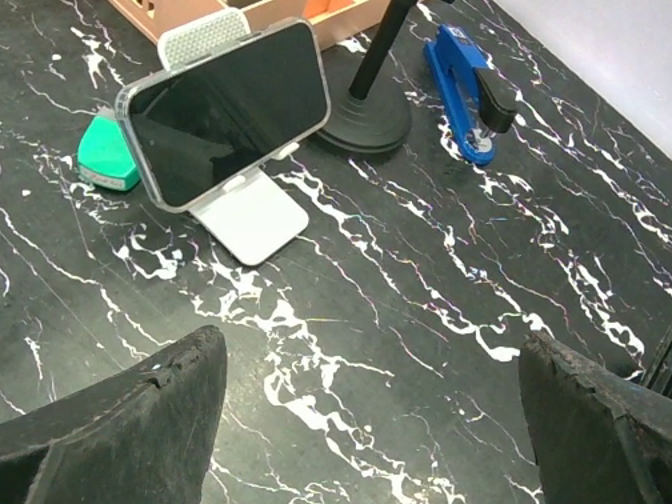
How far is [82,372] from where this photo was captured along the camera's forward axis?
34.5 centimetres

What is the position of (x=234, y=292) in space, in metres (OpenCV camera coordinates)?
(-0.069, 0.028, 0.400)

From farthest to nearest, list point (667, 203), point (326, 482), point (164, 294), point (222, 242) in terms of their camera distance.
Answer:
point (667, 203), point (222, 242), point (164, 294), point (326, 482)

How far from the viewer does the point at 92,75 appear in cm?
45.7

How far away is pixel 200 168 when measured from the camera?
0.35m

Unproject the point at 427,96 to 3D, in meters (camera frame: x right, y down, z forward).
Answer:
(0.090, -0.152, 0.565)

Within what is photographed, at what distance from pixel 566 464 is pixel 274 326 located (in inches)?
11.89

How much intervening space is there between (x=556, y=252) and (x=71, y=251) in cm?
39.2

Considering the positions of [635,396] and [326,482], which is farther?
[326,482]

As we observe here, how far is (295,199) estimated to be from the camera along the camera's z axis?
0.46 metres

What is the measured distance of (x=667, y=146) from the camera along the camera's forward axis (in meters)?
0.65

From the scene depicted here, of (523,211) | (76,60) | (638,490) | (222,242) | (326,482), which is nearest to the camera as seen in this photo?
(638,490)

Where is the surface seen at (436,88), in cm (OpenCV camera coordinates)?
(10.1, -16.3, 57.6)

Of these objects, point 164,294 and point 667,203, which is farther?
point 667,203

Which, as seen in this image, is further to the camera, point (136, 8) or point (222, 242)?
point (136, 8)

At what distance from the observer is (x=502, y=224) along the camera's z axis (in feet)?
1.67

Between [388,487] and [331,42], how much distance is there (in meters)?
0.40

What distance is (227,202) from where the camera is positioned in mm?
425

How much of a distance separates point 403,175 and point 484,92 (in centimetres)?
10.5

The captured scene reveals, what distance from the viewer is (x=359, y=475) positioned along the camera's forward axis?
0.36 meters

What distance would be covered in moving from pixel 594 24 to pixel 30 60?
57.4cm

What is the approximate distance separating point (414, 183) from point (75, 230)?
0.27 meters

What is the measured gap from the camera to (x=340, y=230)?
1.487 feet
